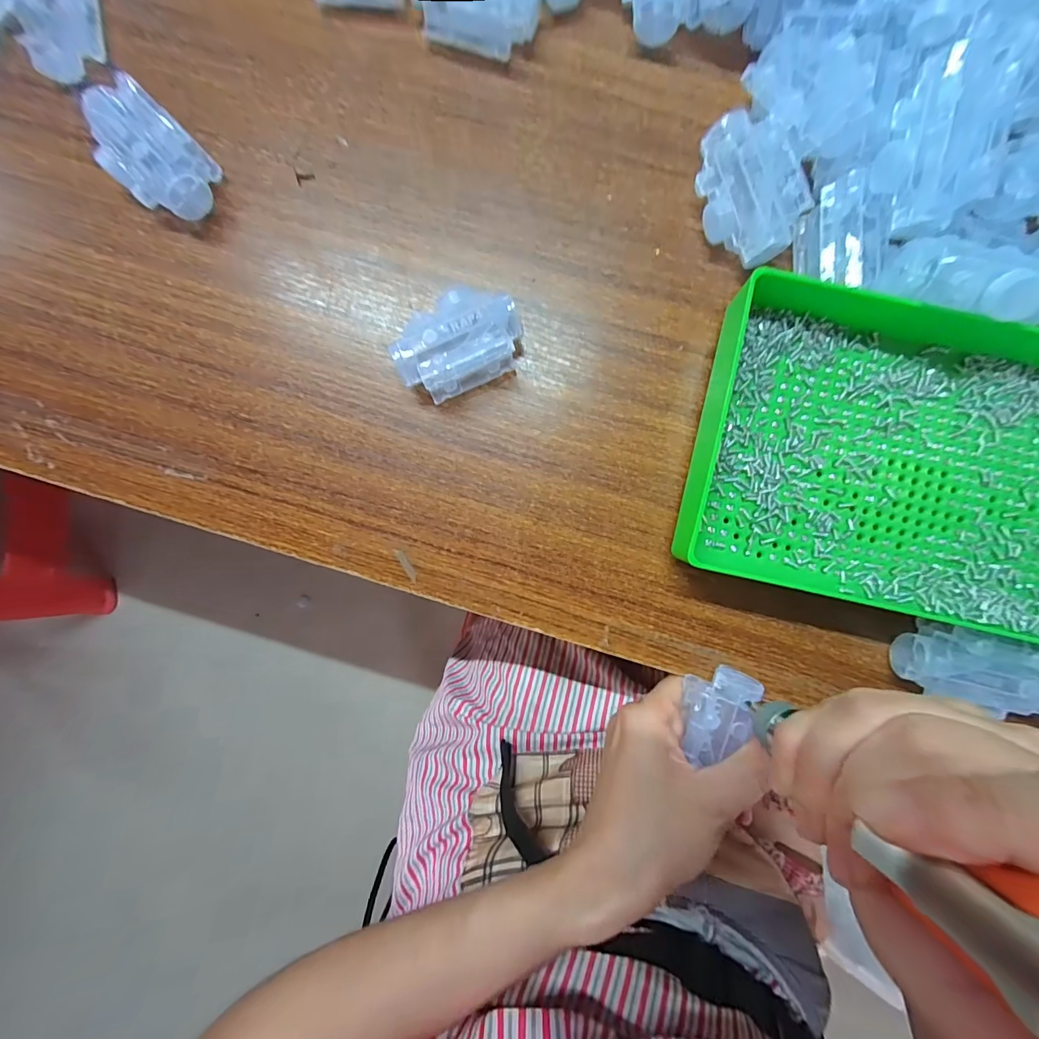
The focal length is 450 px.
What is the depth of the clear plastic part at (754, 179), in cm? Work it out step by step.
Opposite edges: (745, 109), (745, 269)
True size ≈ 8.6 cm
Apparent size = 269 - 109 = 160 px
Distance = focal length · true size / apparent size = 450 · 8.6 / 160 = 24.2 cm
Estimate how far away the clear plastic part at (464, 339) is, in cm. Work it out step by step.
Opposite edges: (395, 368), (517, 313)
True size ≈ 7.3 cm
Apparent size = √((517 - 395)² + (368 - 313)²) = 134 px
Distance = focal length · true size / apparent size = 450 · 7.3 / 134 = 24.5 cm
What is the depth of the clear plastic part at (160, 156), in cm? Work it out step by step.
Opposite edges: (84, 89), (209, 215)
True size ≈ 9.7 cm
Apparent size = √((209 - 84)² + (215 - 89)²) = 177 px
Distance = focal length · true size / apparent size = 450 · 9.7 / 177 = 24.7 cm
